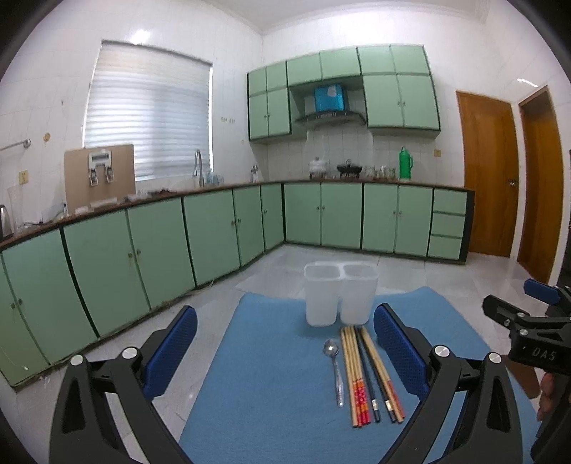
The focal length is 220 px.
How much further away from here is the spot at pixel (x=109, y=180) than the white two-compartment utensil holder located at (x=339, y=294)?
Roughly 607 mm farther from the camera.

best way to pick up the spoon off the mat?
Pinch it across the middle of the handle and lift it straight up.

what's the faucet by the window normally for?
running water for washing

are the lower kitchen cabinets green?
Yes, the lower cabinets are green.

